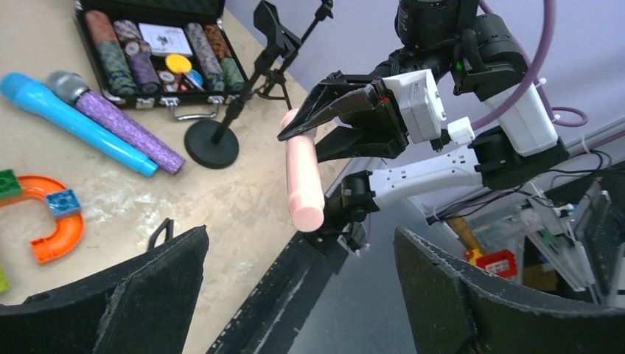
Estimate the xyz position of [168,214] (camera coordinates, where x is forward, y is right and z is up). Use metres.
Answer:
(0.536, -0.253, -0.060)

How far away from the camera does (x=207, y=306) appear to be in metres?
0.506

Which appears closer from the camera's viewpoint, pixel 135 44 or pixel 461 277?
pixel 461 277

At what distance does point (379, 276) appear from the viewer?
73.3 centimetres

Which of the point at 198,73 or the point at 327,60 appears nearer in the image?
the point at 198,73

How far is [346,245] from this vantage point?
2.344ft

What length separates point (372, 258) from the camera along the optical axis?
74.6 centimetres

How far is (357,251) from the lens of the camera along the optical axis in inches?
28.73

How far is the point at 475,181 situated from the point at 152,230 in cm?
54.1

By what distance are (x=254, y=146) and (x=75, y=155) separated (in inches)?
12.79

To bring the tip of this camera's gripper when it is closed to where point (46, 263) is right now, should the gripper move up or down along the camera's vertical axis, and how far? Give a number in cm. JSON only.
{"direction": "down", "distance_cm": 8.7}

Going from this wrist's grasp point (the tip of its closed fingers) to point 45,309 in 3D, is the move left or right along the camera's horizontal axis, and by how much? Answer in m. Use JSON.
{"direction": "left", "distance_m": 0.042}

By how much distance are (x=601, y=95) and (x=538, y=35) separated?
0.579ft

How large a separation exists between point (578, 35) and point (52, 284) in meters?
0.944

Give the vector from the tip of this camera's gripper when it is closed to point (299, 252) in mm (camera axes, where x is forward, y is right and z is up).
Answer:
(495, -28, -123)

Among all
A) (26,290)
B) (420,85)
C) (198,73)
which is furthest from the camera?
(198,73)

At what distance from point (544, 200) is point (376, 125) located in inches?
26.09

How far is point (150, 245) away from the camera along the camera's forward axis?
0.494 metres

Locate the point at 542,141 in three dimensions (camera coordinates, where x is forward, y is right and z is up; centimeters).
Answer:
(42.9, 30.8, 5.3)

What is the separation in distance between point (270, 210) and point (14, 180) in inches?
15.49

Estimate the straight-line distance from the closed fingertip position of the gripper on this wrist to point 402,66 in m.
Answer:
0.262

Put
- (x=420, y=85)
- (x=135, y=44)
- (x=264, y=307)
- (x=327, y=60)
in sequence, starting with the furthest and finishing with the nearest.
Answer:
1. (x=327, y=60)
2. (x=135, y=44)
3. (x=264, y=307)
4. (x=420, y=85)

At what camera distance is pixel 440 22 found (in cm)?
31.0

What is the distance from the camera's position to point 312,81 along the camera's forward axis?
0.908 meters

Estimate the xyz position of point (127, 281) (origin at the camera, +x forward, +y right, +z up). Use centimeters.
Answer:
(8.3, -5.0, -2.7)

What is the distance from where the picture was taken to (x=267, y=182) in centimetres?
68.3

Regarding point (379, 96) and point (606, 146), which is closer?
point (379, 96)
